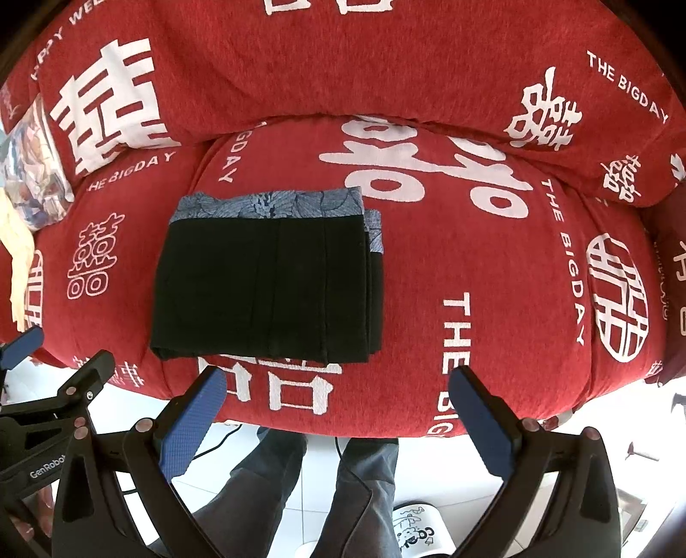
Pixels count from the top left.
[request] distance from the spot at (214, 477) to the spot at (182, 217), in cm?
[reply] 100.4 centimetres
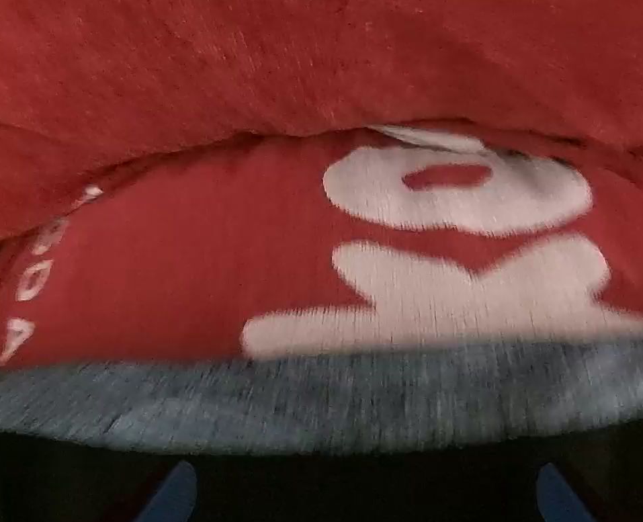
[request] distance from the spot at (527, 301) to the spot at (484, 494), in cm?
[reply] 8.3 centimetres
